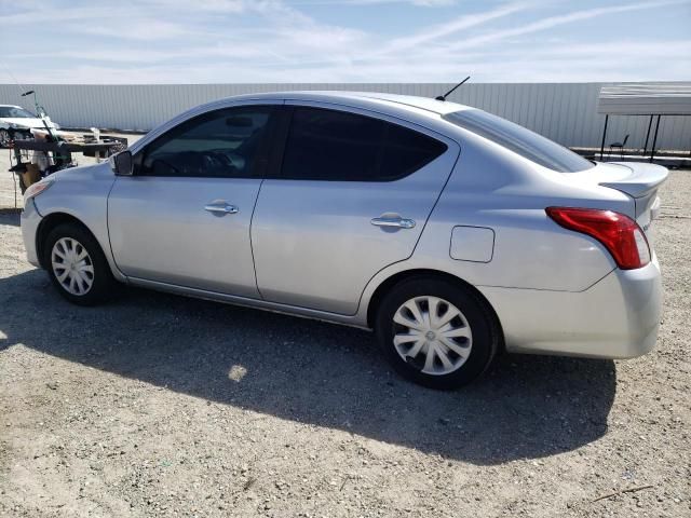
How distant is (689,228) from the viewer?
778 centimetres

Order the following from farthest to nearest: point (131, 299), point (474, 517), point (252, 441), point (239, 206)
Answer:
point (131, 299) > point (239, 206) > point (252, 441) > point (474, 517)

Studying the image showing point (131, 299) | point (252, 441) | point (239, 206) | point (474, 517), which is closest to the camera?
point (474, 517)

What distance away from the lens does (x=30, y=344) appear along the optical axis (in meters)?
4.00

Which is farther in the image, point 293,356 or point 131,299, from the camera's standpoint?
point 131,299

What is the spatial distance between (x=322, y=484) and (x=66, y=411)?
61.3 inches

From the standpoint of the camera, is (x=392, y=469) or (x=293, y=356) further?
(x=293, y=356)

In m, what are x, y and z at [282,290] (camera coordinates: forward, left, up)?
(3.71, 0.41, -0.21)

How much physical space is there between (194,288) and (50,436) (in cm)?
141

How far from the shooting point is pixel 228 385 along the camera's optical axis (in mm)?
3469

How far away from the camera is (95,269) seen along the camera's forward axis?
4449mm

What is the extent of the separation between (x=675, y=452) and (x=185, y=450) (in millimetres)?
2427

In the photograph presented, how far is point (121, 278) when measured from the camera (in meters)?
4.42

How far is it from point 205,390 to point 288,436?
28.0 inches

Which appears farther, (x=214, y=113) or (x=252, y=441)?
(x=214, y=113)

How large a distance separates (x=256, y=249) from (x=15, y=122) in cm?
2045

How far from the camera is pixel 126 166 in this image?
4.16 metres

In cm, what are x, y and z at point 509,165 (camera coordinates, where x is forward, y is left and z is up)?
(310, -88, 50)

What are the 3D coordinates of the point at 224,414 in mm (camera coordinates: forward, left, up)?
(3158, 669, -859)

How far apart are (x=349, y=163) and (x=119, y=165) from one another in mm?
1806

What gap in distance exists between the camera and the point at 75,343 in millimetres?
4008

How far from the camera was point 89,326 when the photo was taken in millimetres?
4277

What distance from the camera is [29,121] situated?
20734mm
